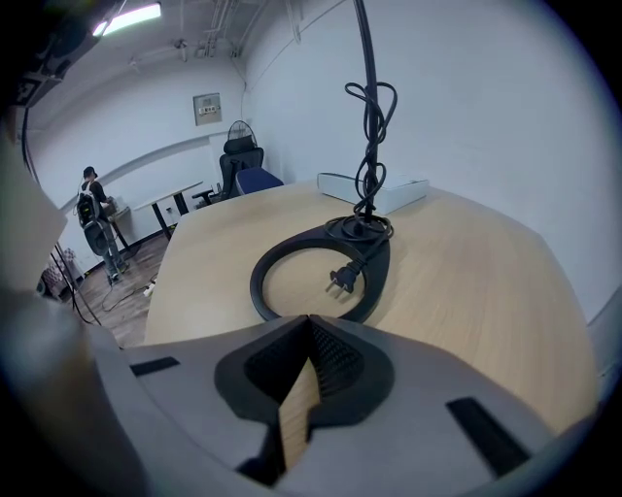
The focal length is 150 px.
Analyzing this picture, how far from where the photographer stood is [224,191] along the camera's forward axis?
1223mm

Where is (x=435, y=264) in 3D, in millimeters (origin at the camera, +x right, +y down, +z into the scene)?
(173, 26, 169)

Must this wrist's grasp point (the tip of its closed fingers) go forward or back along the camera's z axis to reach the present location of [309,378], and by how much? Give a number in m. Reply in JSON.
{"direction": "back", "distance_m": 0.019}

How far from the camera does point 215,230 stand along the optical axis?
294mm

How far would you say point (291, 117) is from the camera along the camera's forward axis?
121.1 cm

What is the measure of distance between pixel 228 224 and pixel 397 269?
1.127 feet

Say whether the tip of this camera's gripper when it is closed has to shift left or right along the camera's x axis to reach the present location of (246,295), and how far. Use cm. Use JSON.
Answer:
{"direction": "left", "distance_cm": 6.7}

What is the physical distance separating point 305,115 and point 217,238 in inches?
55.51

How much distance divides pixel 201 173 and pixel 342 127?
8.266 feet

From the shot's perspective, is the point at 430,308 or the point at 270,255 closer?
the point at 430,308

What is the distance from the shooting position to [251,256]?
0.691ft

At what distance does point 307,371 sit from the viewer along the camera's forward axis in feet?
0.341

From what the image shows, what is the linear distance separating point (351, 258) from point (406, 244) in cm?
10.4

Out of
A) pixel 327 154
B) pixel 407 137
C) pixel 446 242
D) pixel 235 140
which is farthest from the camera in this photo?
pixel 235 140

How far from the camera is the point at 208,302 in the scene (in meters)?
0.143

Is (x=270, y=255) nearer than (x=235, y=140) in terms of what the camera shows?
Yes

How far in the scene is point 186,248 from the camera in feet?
0.792

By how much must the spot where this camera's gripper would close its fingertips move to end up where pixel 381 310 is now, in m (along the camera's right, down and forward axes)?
(0.074, 0.009, 0.021)

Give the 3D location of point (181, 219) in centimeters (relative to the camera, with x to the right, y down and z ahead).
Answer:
(-42.5, -8.5, 37.9)

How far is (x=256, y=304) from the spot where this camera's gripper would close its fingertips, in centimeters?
5.2

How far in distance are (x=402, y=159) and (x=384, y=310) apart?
861 millimetres

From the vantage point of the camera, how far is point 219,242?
252mm

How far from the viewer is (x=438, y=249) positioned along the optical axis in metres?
0.194

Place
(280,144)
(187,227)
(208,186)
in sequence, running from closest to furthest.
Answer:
1. (187,227)
2. (280,144)
3. (208,186)

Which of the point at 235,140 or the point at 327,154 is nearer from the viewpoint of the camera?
the point at 327,154

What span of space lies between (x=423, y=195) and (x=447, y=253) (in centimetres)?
34.4

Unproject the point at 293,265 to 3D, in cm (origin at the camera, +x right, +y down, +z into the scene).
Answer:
(-2.4, 2.5, 18.7)
